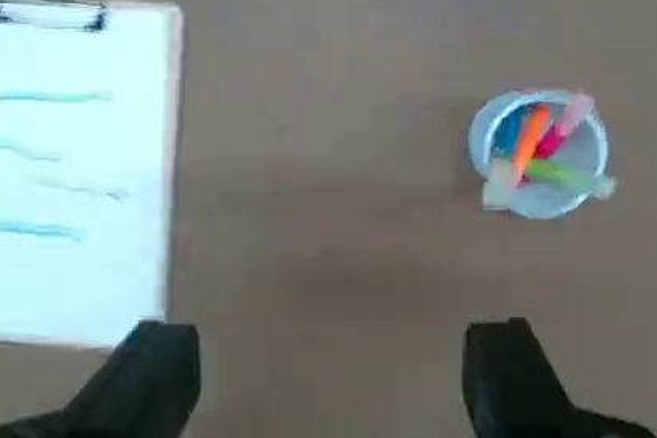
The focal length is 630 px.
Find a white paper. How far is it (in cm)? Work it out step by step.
Position in the image: (45, 126)
Edge pixels: (30, 339), (44, 27)
Span in pixels = √((44 − 30)² + (339 − 27)²) = 312 px
Physical span ≈ 27.8 cm
Distance = focal length × physical span ÷ span in pixels = 630 × 27.8 ÷ 312 = 56.1 cm
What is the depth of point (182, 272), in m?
0.550
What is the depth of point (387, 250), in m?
0.550
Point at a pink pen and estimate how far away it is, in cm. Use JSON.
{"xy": [580, 107], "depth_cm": 44.1}
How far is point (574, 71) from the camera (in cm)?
53.5
